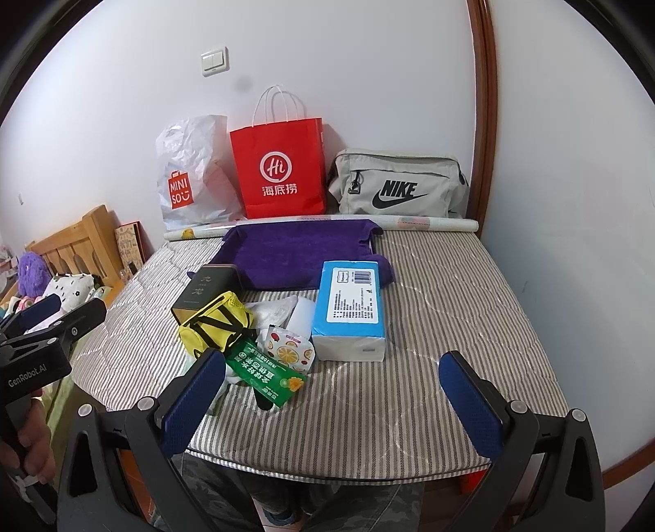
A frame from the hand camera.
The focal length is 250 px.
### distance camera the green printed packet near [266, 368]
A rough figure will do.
0.29 m, roughly.

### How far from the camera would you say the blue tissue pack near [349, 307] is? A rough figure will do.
Somewhere near 0.32 m.

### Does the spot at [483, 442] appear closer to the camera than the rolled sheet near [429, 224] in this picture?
yes

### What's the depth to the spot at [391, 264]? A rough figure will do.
The depth is 0.50 m.

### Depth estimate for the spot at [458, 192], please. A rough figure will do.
I'd say 0.62 m.

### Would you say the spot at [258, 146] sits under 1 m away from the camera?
yes

